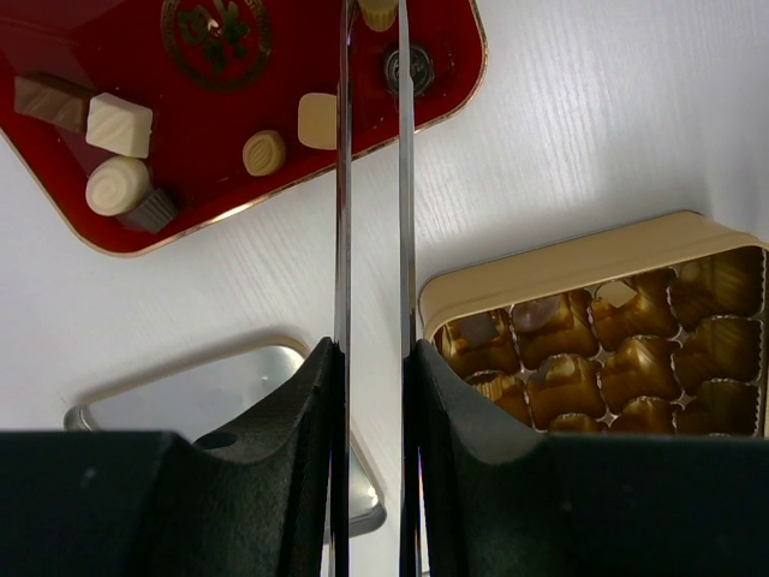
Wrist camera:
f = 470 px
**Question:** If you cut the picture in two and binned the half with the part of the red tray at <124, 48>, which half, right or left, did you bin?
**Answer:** left

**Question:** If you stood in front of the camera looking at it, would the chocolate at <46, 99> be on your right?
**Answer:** yes

